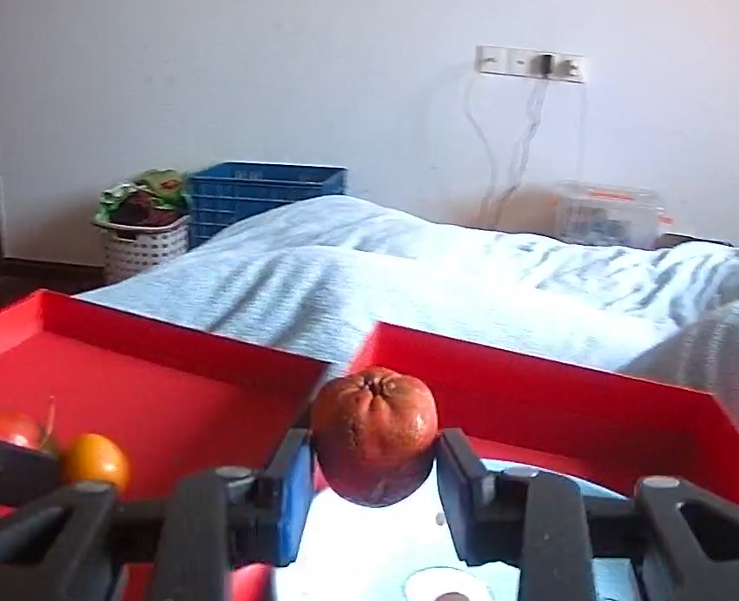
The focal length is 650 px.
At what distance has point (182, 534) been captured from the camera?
0.255 feet

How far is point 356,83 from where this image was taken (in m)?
2.055

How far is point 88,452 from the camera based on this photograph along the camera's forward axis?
0.295 m

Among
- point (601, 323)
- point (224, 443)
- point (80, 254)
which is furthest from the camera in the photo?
point (80, 254)

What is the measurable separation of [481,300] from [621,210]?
1.423 meters

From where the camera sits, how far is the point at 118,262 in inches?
77.40

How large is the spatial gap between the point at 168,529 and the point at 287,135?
85.40 inches

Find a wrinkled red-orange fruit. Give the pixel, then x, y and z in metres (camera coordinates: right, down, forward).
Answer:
(375, 445), at (0.001, 0.031, 0.134)

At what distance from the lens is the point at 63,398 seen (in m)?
0.384

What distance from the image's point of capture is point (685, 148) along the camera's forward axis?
1.906m

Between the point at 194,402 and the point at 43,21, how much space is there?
2.436 metres

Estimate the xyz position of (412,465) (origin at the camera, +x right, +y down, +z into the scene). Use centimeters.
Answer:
(0.9, 3.5, 13.5)

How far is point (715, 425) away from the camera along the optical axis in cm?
36.7

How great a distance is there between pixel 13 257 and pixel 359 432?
2.852 metres

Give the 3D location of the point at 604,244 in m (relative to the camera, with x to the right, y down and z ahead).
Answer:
(0.712, -0.168, 1.860)

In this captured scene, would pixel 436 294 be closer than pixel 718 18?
Yes

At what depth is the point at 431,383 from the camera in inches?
16.59

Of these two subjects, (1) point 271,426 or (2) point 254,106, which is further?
(2) point 254,106
